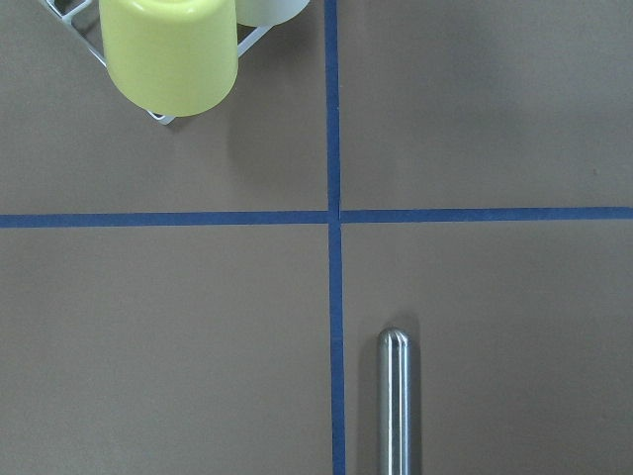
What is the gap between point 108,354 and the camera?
0.347m

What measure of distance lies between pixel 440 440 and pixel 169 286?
9.39 inches

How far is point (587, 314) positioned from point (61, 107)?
436mm

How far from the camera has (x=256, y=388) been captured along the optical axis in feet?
1.148

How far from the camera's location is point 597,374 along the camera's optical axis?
14.09 inches

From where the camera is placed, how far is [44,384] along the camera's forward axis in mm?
345

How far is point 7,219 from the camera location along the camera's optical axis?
0.347m

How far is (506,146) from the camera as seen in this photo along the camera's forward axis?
0.360 metres

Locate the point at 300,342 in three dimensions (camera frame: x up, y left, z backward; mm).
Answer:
(-78, 13, -352)

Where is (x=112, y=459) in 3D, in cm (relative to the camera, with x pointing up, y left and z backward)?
(-16.5, 15.4, -34.6)

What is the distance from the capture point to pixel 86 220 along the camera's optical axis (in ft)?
1.145

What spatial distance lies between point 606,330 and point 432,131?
0.678 ft

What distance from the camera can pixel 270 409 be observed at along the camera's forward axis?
350 millimetres

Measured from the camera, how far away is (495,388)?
355mm

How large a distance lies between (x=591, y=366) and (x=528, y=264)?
0.094 meters

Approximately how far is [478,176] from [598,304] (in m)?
0.138

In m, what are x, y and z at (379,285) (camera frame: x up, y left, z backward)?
(-0.035, -0.048, -0.354)

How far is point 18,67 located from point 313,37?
0.227m
